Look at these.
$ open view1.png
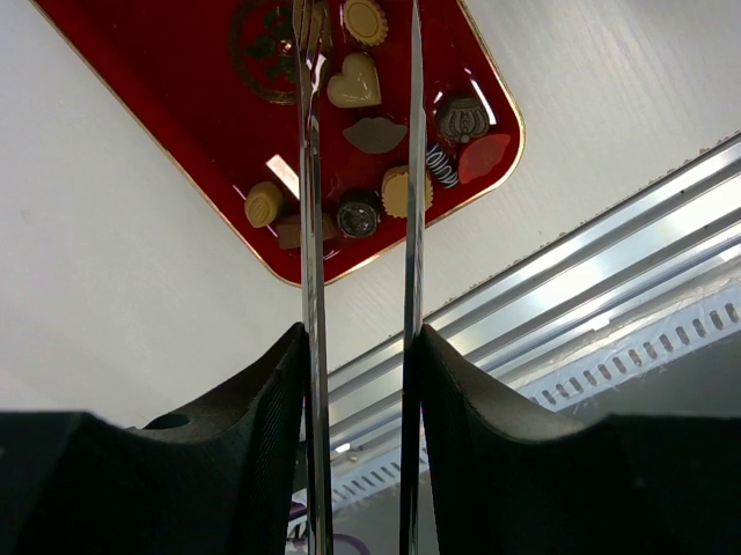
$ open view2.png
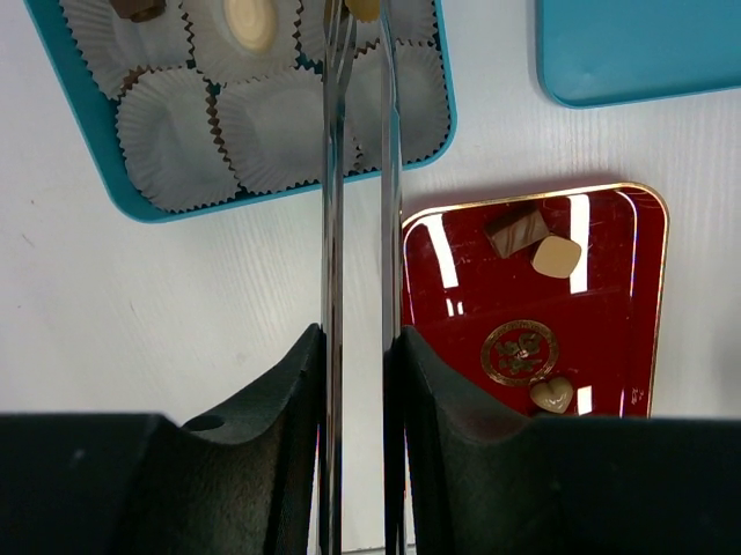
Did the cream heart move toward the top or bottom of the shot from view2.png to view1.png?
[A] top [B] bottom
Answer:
A
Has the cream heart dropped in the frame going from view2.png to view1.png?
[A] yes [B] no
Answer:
B
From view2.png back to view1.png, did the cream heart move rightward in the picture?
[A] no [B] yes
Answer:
A
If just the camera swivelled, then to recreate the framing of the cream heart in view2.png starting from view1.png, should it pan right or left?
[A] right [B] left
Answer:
B
